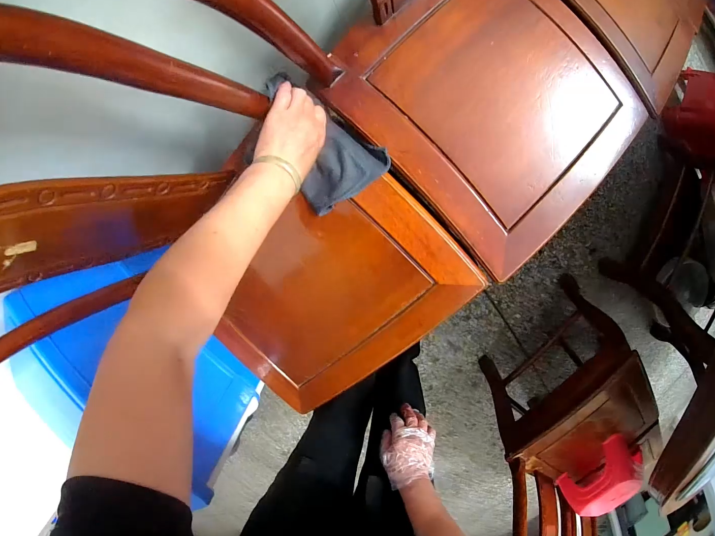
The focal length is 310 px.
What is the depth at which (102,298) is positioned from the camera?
0.323m

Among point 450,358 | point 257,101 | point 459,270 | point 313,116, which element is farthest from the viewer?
point 450,358

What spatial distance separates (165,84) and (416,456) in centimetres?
58.2

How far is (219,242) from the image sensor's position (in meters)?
0.232

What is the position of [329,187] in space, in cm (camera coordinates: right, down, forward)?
(-3.5, -10.4, 39.2)

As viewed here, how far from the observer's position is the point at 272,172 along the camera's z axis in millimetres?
287

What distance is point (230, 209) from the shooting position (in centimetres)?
24.8

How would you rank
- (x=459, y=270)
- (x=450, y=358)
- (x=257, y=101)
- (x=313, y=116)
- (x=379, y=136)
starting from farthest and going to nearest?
(x=450, y=358) > (x=459, y=270) > (x=379, y=136) > (x=313, y=116) > (x=257, y=101)

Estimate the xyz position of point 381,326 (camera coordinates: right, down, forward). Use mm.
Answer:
(38, 89, 468)

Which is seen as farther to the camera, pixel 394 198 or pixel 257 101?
pixel 394 198

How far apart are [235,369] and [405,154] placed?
45.3 centimetres

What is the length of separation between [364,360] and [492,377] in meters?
0.566

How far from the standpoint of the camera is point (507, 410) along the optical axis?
722mm

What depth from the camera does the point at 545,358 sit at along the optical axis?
0.929 m

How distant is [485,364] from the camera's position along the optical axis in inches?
37.08

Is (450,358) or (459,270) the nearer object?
(459,270)

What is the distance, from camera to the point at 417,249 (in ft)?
1.360

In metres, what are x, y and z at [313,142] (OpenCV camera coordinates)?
(-0.046, -0.141, 0.326)

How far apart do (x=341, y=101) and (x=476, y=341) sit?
2.734 ft

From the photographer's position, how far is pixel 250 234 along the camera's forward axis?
0.256 meters

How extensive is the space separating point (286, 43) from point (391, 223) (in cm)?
25.5

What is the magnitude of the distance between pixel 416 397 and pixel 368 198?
48.4 centimetres
